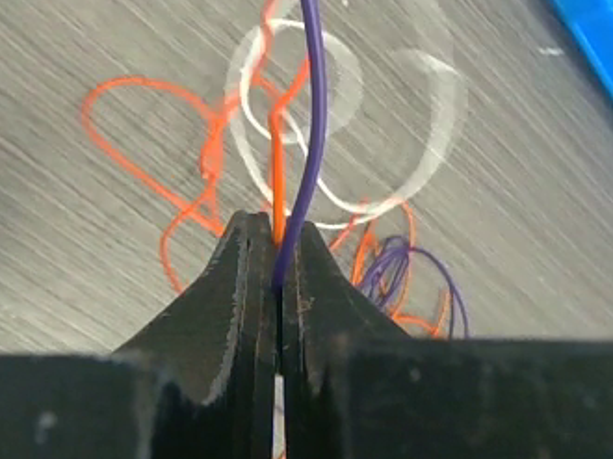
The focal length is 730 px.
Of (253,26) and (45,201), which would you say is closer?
(45,201)

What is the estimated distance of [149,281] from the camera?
340mm

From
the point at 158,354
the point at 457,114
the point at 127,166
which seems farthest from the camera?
the point at 457,114

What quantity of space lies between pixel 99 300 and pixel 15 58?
112 millimetres

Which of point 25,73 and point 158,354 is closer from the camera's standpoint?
point 158,354

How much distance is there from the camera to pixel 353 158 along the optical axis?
15.41 inches

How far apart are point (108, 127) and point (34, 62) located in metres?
0.042

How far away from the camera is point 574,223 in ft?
1.583

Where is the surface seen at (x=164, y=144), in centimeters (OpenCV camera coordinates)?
(-6.7, -4.0, 33.8)

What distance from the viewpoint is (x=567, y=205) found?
1.566 feet

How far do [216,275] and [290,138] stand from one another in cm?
26.6

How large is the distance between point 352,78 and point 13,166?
0.178m

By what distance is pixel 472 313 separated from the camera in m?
0.442

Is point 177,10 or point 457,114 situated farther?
point 457,114

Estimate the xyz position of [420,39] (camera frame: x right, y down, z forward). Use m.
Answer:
(0.065, -0.108, 0.408)

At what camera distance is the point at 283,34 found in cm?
36.5

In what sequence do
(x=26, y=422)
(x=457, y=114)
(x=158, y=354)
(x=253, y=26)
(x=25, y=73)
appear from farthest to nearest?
(x=457, y=114) → (x=253, y=26) → (x=25, y=73) → (x=158, y=354) → (x=26, y=422)

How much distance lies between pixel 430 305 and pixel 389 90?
12.5 cm

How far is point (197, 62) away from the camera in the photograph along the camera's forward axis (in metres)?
0.343

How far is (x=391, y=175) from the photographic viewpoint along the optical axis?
40.5 cm

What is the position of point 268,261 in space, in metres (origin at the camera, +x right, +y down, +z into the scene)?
(-0.007, 0.005, 0.129)

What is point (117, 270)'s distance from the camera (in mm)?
332

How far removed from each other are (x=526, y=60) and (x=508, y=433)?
45.3 cm
